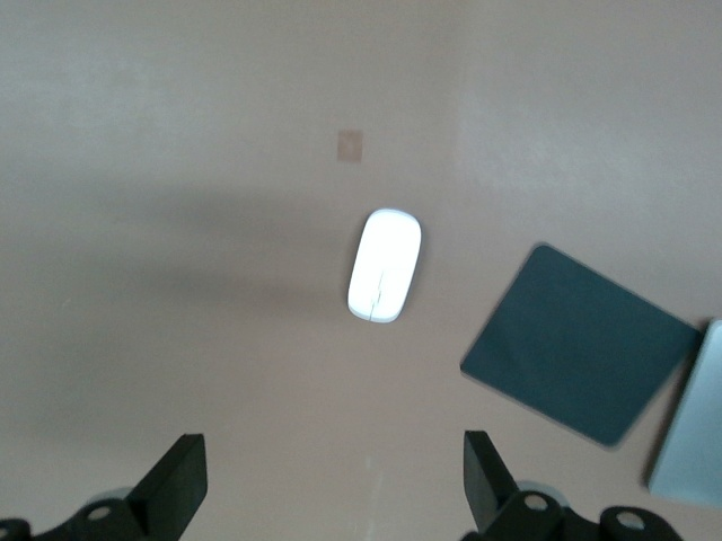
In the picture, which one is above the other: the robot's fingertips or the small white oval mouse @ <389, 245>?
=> the small white oval mouse @ <389, 245>
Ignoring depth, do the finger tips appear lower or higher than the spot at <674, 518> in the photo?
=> higher
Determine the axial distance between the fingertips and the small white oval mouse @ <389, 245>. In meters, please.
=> approximately 0.28m
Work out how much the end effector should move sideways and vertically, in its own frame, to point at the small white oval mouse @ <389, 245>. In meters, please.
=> right: 0.03m; up: 0.07m
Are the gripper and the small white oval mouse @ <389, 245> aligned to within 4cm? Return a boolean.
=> false
